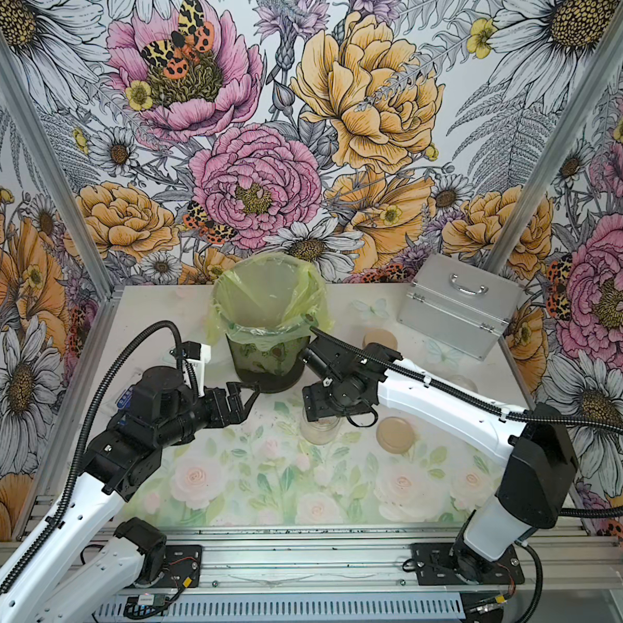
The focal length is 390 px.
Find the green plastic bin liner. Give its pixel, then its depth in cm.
(269, 301), 94.1 cm
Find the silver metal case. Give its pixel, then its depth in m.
(465, 307), 0.984 m
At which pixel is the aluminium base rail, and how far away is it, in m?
(343, 574), 0.747 m
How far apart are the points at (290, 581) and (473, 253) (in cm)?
100.2
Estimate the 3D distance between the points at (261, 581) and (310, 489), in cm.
19.5
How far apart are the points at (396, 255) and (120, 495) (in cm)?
98.4
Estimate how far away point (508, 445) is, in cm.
45.1
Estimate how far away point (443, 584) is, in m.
0.733
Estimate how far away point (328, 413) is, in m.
0.732
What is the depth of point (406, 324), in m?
1.148
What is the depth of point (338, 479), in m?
0.862
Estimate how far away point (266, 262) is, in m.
0.920
